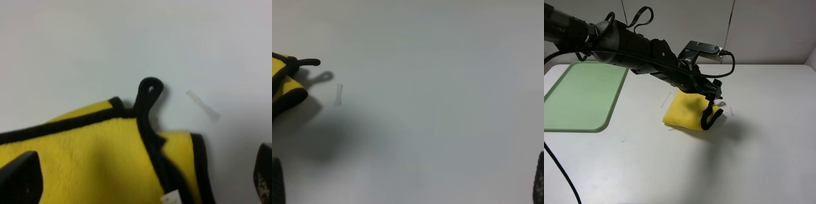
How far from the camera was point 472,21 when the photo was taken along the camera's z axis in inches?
21.92

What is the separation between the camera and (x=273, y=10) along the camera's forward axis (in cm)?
58.9

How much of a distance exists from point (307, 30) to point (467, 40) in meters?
0.269

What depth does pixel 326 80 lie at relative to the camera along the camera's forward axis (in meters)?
0.468

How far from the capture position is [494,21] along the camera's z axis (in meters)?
0.555

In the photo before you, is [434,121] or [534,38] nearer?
[434,121]

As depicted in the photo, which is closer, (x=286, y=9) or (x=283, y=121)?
(x=283, y=121)

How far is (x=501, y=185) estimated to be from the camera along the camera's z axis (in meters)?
0.365

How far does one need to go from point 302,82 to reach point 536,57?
350 millimetres

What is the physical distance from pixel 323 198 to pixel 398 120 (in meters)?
0.131

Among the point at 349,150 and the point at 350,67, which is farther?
the point at 350,67

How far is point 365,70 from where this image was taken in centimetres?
48.2

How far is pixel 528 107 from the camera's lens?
0.437m

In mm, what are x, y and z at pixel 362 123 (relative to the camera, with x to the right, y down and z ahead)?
(-59, 28, 420)

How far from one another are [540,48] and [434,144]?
0.245 meters

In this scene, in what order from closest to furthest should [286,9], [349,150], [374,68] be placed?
[349,150], [374,68], [286,9]

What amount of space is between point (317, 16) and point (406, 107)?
263 millimetres

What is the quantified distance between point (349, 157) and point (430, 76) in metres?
0.168

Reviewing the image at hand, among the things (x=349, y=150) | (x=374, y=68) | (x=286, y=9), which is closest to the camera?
(x=349, y=150)

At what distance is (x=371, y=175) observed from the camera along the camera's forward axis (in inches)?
14.68

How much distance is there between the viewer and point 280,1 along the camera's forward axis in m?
0.609

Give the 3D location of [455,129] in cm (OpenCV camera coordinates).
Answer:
(6.0, 3.4, 41.4)

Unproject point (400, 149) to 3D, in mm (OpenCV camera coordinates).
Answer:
(-9, 57, 395)
